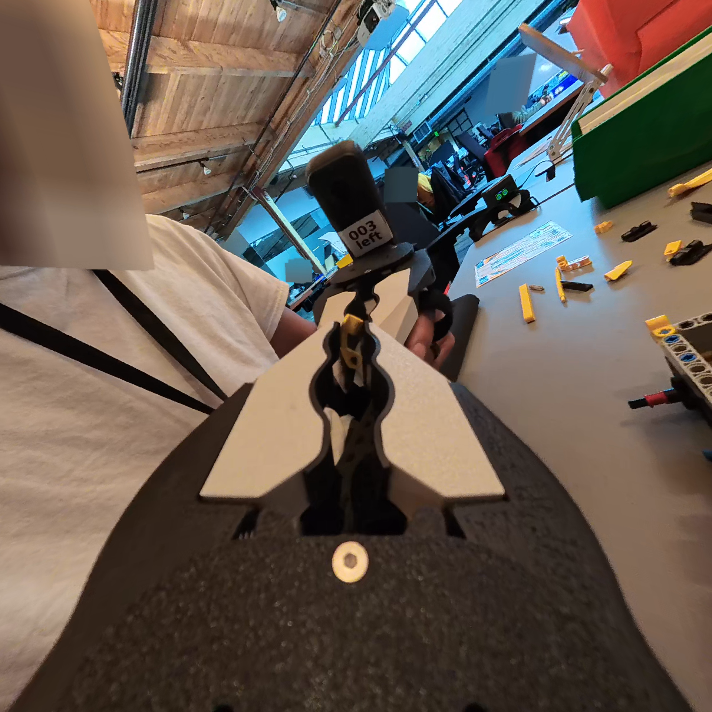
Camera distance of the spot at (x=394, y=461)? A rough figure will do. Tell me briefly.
Looking through the camera, the spot at (x=394, y=461) is about 7 centimeters away.
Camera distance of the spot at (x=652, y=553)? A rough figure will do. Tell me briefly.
Looking through the camera, the spot at (x=652, y=553) is about 12 centimeters away.
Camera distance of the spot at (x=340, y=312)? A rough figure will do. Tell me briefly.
Looking through the camera, the spot at (x=340, y=312) is about 20 centimeters away.
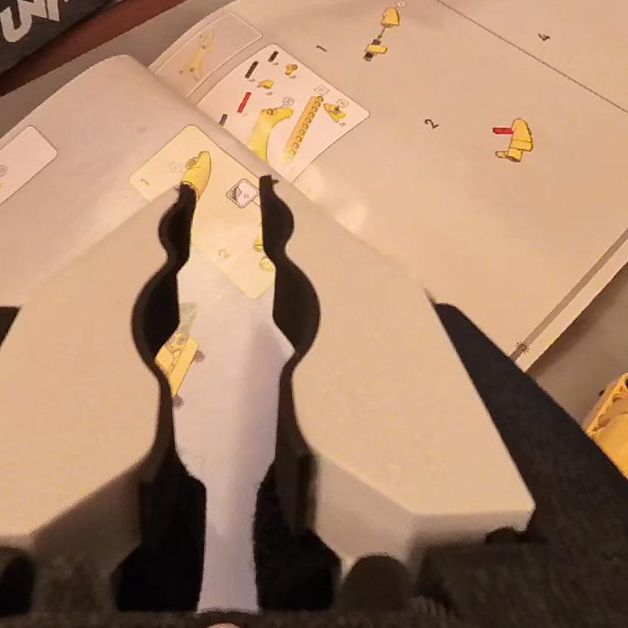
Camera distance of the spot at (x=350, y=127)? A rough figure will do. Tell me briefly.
Looking through the camera, the spot at (x=350, y=127) is about 24 centimeters away.
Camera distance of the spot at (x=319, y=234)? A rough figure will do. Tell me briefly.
Looking through the camera, the spot at (x=319, y=234) is about 11 centimeters away.
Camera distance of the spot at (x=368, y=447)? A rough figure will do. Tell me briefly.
Looking through the camera, the spot at (x=368, y=447) is about 8 centimeters away.
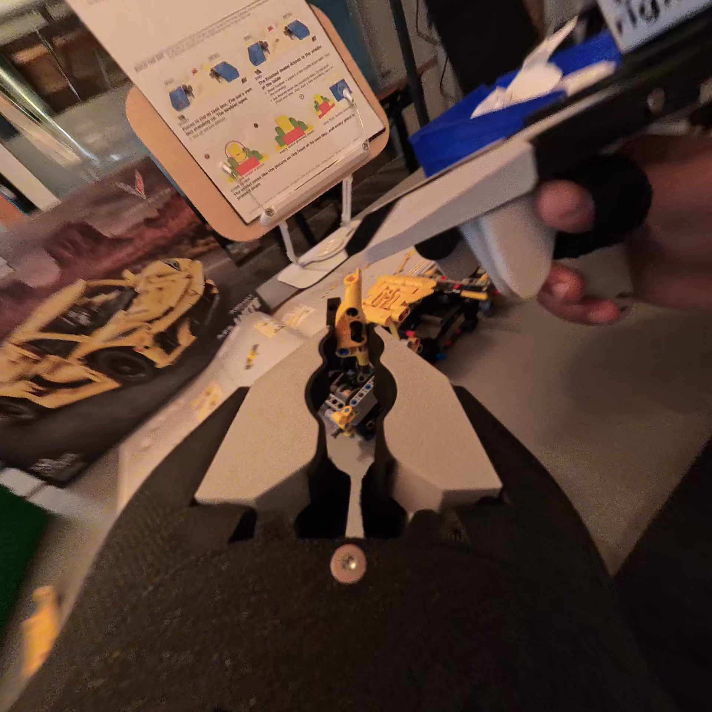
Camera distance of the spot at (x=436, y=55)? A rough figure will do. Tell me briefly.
Looking through the camera, the spot at (x=436, y=55) is about 367 centimeters away.
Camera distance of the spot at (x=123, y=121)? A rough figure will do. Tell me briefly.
Looking through the camera, the spot at (x=123, y=121) is about 338 centimeters away.
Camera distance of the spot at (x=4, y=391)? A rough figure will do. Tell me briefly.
Looking through the camera, the spot at (x=4, y=391) is about 35 centimeters away.
